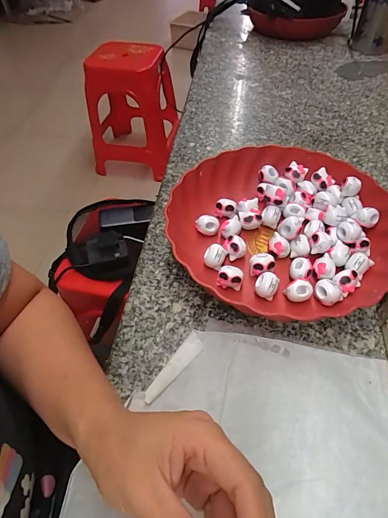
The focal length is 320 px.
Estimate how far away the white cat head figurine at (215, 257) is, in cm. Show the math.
Opposite edges: (220, 244), (209, 268)
Actual size ≈ 2.8 cm
Apparent size = sqrt((220 - 209)^2 + (268 - 244)^2) = 26 px
Distance = focal length * actual size / apparent size = 320 * 2.8 / 26 = 34.5 cm
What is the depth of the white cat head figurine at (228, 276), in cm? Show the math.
Opposite edges: (216, 278), (243, 278)
Actual size ≈ 2.7 cm
Apparent size = 243 - 216 = 27 px
Distance = focal length * actual size / apparent size = 320 * 2.7 / 27 = 32.0 cm
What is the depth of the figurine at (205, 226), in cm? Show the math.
Opposite edges: (195, 225), (219, 225)
Actual size ≈ 2.9 cm
Apparent size = 219 - 195 = 24 px
Distance = focal length * actual size / apparent size = 320 * 2.9 / 24 = 38.7 cm
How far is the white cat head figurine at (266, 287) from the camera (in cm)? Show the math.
Opposite edges: (273, 272), (260, 297)
Actual size ≈ 2.8 cm
Apparent size = sqrt((273 - 260)^2 + (297 - 272)^2) = 28 px
Distance = focal length * actual size / apparent size = 320 * 2.8 / 28 = 32.0 cm
